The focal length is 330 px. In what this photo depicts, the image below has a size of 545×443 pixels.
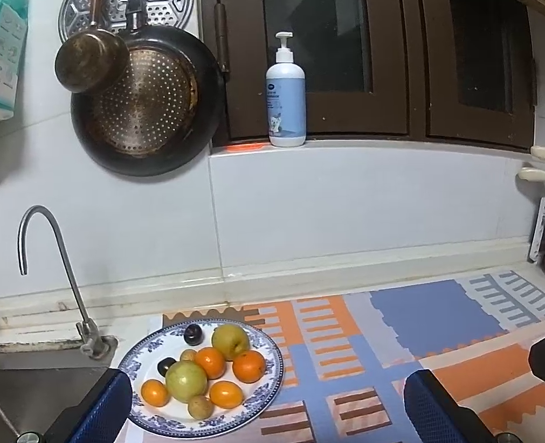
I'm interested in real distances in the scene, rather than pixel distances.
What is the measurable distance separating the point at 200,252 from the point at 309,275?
0.607ft

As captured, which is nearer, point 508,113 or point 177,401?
point 177,401

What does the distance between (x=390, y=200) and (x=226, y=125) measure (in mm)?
302

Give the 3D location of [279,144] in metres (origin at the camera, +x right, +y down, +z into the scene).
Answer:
(0.011, -0.121, 0.511)

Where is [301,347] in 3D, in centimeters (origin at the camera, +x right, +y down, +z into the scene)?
(3.9, 17.0, 42.3)

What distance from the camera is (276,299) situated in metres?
0.547

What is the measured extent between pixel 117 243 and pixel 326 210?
0.343m

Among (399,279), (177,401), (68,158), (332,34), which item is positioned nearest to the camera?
(177,401)

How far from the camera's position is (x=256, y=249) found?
538 mm

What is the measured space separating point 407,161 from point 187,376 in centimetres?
46.9

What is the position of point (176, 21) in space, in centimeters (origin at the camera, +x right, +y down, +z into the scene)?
(-13.6, -30.0, 40.8)

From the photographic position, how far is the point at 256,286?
0.542 m

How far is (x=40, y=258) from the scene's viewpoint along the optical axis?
18.75 inches

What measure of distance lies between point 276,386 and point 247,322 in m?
0.157

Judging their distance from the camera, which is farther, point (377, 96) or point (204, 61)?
point (377, 96)

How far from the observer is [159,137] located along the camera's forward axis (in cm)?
42.1

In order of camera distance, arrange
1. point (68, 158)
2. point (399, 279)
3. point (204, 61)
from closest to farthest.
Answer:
1. point (204, 61)
2. point (68, 158)
3. point (399, 279)

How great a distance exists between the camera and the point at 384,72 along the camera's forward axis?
54.3cm

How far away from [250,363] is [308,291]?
0.736 ft

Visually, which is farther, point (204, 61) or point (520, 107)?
point (520, 107)

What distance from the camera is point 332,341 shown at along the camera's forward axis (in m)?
0.431

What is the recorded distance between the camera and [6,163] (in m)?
0.416

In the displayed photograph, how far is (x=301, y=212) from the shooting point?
1.738 ft
